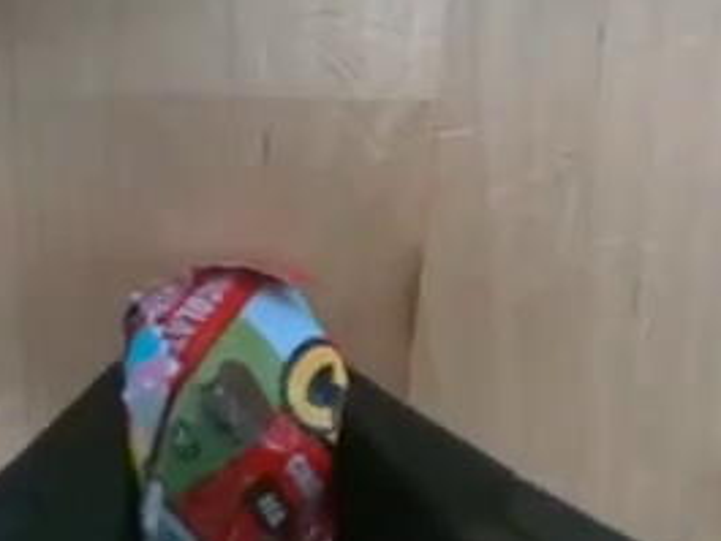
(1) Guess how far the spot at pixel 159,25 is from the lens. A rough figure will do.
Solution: 9 cm.
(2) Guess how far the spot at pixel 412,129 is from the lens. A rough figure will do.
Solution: 10 cm.
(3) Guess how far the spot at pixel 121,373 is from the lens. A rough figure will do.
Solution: 9 cm.
